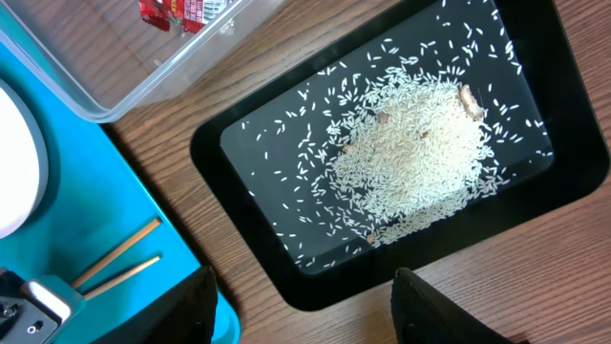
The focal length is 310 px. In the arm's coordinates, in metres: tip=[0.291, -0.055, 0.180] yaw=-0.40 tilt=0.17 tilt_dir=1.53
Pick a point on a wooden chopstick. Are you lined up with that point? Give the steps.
Wooden chopstick: at (154, 224)
Spot straight below the gripper: (316, 153)
Error right in the picture: about -0.160 m
Error up in the picture: about -0.075 m
Picture right, in the arm's axes = (cos(yaw), sin(yaw)) = (cos(-0.40), sin(-0.40)) = (0.921, -0.389)
Picture up, in the arm's axes = (-sin(yaw), cos(yaw)) = (0.389, 0.921)
Move = error right * picture right + error up * picture up = -0.160 * (0.921, -0.389) + (-0.075) * (0.389, 0.921) = (-0.177, -0.007) m
New position = tip + move = (0.291, -0.055) + (-0.177, -0.007) = (0.114, -0.062) m
Length of the move = sqrt((-0.177)^2 + (-0.007)^2) = 0.177 m
Lined up (within 0.02 m)? 0.177 >= 0.02, so no
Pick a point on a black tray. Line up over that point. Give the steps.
Black tray: at (312, 288)
Spot straight below the gripper: (316, 153)
Error right in the picture: about -0.001 m
Error up in the picture: about -0.129 m
Picture right, in the arm's axes = (cos(yaw), sin(yaw)) = (cos(-0.40), sin(-0.40)) = (0.921, -0.389)
Picture up, in the arm's axes = (-sin(yaw), cos(yaw)) = (0.389, 0.921)
Move = error right * picture right + error up * picture up = -0.001 * (0.921, -0.389) + (-0.129) * (0.389, 0.921) = (-0.051, -0.118) m
New position = tip + move = (0.291, -0.055) + (-0.051, -0.118) = (0.240, -0.173) m
Length of the move = sqrt((-0.051)^2 + (-0.118)^2) = 0.129 m
Lined up to begin with (within 0.02 m)? 0.129 >= 0.02, so no
